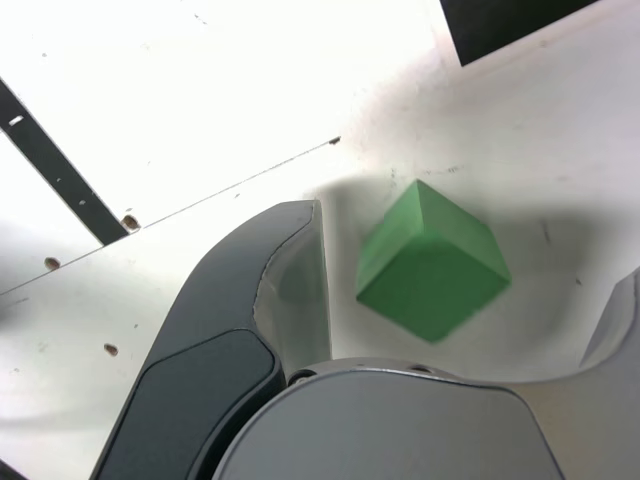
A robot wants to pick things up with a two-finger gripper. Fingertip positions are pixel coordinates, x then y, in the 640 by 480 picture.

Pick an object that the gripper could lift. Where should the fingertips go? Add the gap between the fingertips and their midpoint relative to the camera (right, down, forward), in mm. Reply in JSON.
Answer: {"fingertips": [[366, 311], [499, 164]], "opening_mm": 88, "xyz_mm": [45, 3, 165]}

